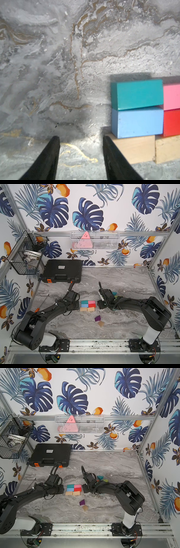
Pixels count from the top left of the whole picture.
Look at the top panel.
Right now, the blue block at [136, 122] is 7 centimetres from the gripper tips.
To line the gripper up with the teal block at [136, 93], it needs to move 6 centimetres right.
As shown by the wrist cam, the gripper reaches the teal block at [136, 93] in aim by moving up.
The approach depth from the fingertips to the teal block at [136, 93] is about 4 centimetres.
